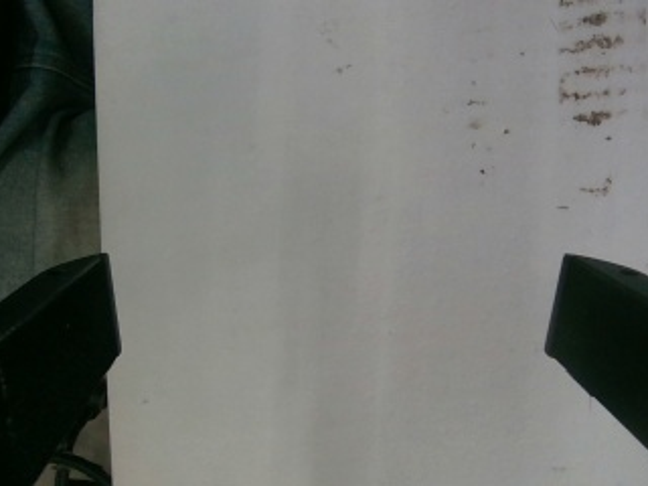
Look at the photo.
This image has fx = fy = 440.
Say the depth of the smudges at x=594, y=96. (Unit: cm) 21.3 centimetres, roughly.
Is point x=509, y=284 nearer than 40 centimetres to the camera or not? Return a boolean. true
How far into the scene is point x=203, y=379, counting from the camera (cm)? It's roughly 21.3 centimetres from the lens.
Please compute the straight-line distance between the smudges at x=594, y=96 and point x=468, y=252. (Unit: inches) Roughly 3.6 inches in a straight line.
